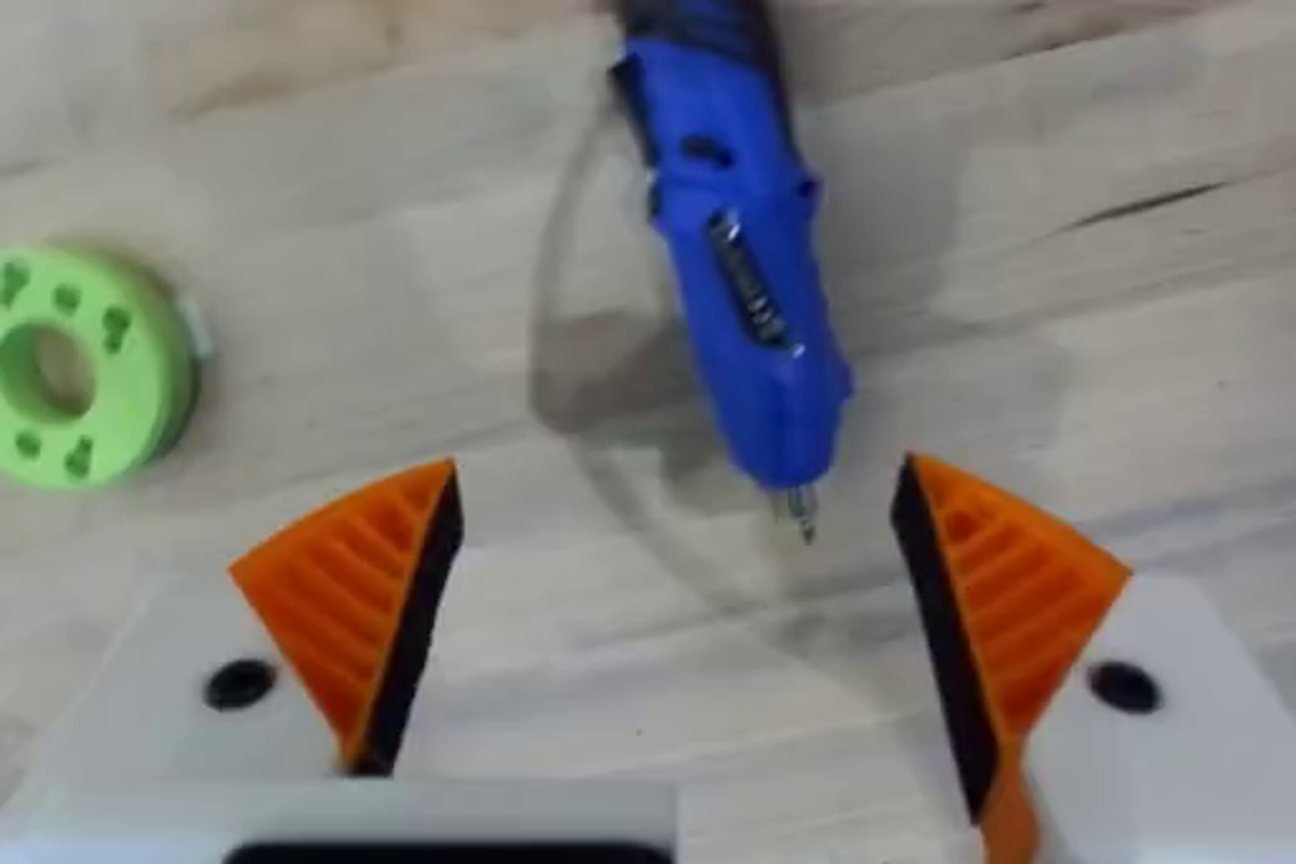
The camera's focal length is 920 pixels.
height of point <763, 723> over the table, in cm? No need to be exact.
0 cm
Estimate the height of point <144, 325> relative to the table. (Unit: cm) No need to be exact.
2 cm
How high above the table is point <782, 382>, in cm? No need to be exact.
4 cm
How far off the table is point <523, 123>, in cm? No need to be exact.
0 cm
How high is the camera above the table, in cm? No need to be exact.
34 cm
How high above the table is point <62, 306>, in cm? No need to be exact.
2 cm
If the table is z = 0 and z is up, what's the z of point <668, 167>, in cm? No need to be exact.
4 cm
